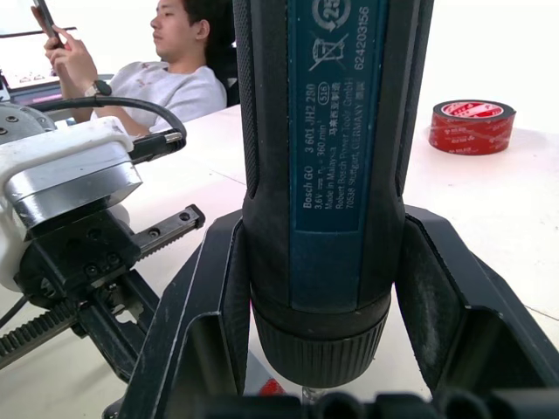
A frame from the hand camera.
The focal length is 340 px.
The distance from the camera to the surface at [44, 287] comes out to 14.6 cm.
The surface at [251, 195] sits 7.5 cm from the camera.
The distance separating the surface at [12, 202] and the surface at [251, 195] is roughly 9.1 cm.
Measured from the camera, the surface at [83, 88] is 81.9 cm away.
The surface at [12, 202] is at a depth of 11.2 cm.
